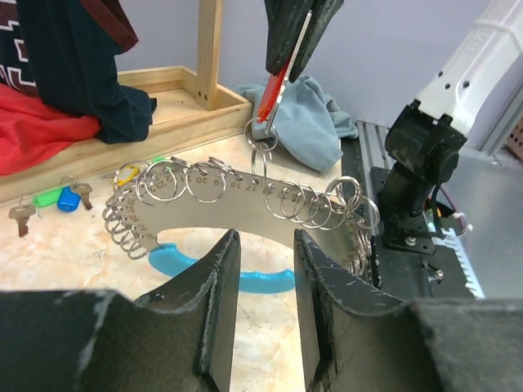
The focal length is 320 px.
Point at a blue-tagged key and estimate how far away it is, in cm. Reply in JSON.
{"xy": [68, 202], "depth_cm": 38.1}
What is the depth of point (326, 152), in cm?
52.0
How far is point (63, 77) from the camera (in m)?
0.347
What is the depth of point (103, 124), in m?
0.380
